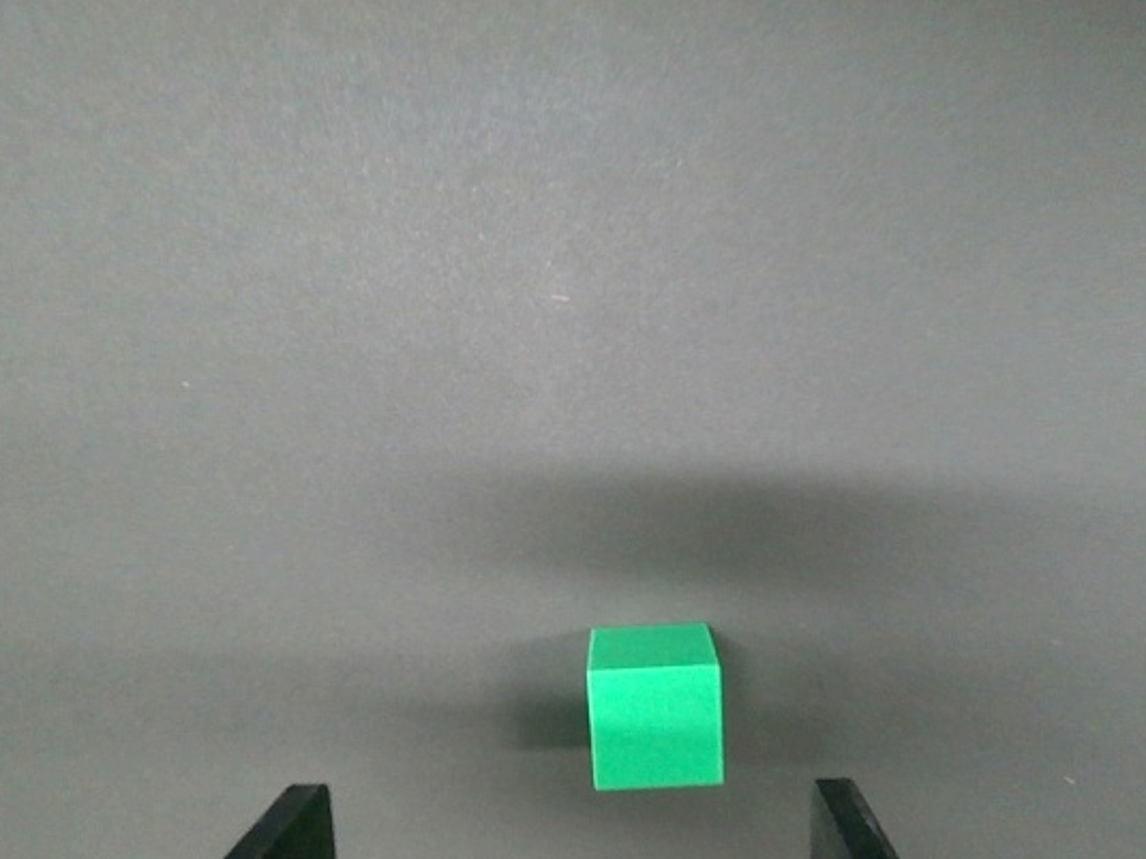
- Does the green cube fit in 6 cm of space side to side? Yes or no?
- Yes.
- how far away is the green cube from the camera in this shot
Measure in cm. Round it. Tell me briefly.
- Roughly 22 cm from the viewpoint.
